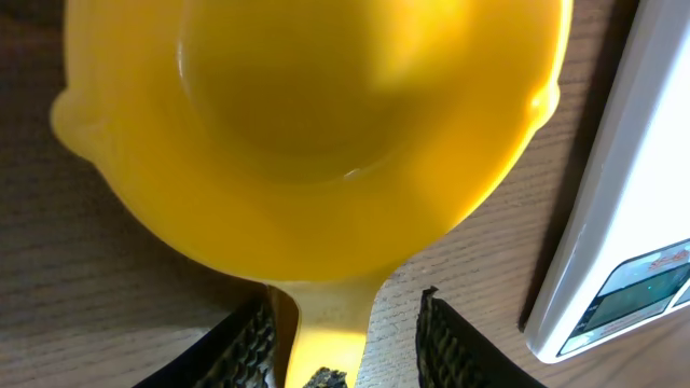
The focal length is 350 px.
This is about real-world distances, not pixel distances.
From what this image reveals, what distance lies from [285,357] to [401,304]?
0.04 metres

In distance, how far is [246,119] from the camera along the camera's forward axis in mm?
67

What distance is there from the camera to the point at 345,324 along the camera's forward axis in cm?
7.7

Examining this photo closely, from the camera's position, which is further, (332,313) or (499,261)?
(499,261)

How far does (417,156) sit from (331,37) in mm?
29

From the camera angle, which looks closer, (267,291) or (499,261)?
(267,291)

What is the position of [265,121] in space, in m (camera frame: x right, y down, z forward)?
(-0.016, -0.014, 0.069)

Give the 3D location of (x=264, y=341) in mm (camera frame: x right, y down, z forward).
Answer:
(-22, 38, 91)

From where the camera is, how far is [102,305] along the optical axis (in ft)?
0.26

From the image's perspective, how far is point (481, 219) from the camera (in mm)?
111

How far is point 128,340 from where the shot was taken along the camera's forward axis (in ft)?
0.28

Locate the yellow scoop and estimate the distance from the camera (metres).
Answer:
[313, 128], 0.072 metres

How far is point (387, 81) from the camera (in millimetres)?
73

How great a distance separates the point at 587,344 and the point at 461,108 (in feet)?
0.45

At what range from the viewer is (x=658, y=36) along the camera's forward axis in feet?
0.28

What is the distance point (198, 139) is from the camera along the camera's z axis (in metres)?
0.06

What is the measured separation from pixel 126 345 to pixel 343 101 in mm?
78

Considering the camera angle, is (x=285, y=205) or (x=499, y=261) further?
(x=499, y=261)
